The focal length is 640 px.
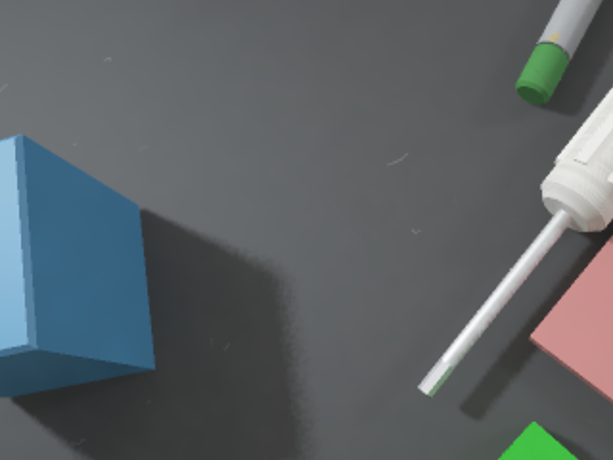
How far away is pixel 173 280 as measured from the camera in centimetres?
20.8

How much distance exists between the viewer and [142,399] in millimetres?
199

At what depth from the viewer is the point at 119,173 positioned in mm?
226

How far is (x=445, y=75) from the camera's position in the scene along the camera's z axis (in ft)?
0.660

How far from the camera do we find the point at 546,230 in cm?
16.5

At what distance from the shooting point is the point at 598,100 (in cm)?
18.5

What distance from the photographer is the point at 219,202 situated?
0.212m
